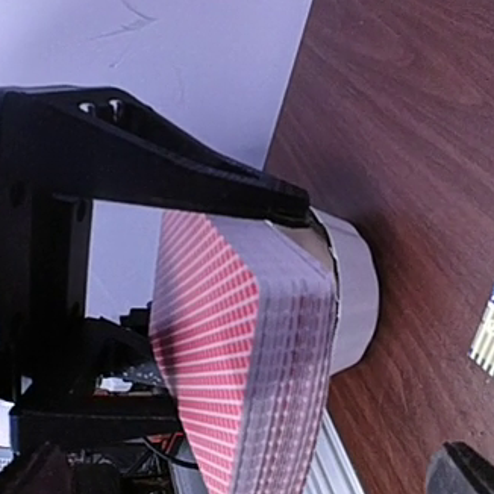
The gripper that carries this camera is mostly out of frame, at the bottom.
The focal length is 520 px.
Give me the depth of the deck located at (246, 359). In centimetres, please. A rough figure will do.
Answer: 9 centimeters
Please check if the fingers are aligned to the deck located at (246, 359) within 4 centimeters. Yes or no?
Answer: yes
